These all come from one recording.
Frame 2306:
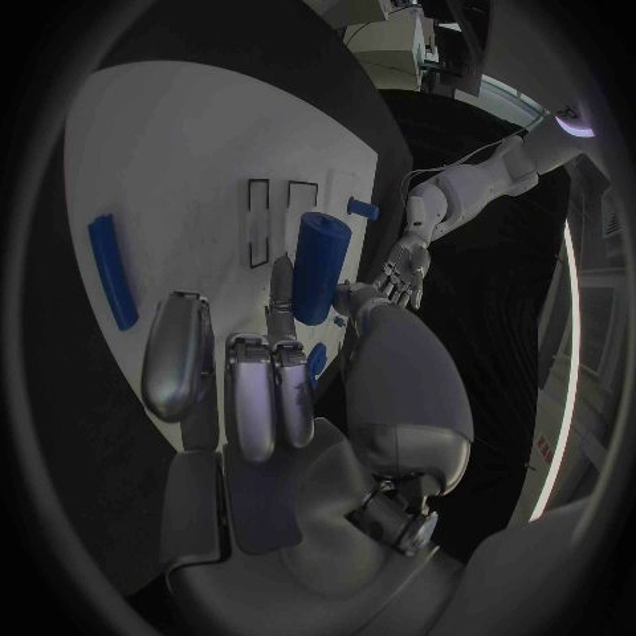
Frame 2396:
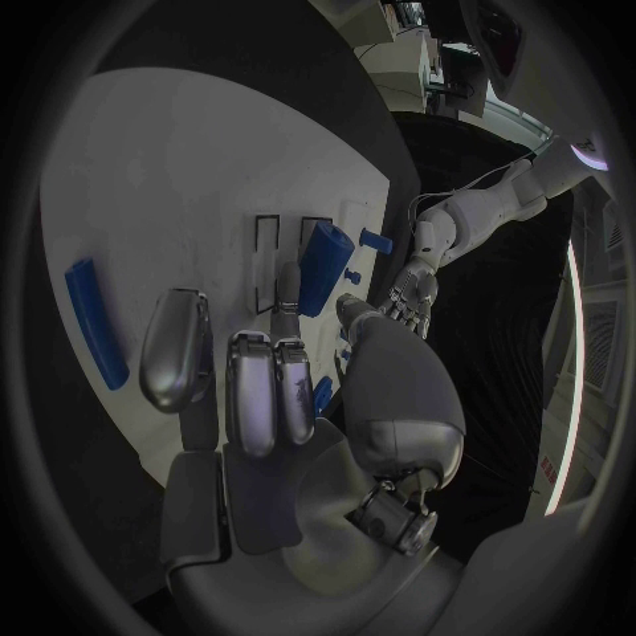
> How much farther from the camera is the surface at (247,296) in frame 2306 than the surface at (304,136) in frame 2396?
4.2 centimeters
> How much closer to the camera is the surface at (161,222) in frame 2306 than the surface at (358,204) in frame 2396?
12.6 centimeters
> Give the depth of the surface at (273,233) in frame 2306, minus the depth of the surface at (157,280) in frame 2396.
7.0 centimeters
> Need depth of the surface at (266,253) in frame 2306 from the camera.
14.4 centimeters
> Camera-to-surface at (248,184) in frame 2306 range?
10.9 centimeters
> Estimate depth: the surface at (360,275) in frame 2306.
38.8 centimeters
